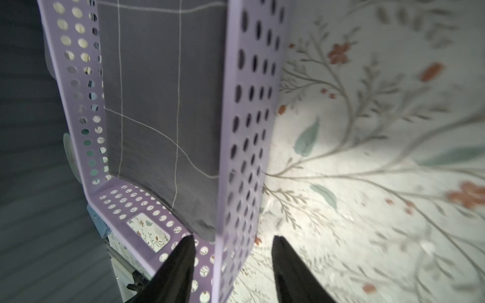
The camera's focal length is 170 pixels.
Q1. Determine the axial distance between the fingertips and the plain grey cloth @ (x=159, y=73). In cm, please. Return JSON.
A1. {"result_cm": 8.2}

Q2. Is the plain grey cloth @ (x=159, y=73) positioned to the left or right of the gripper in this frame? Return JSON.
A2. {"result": "left"}

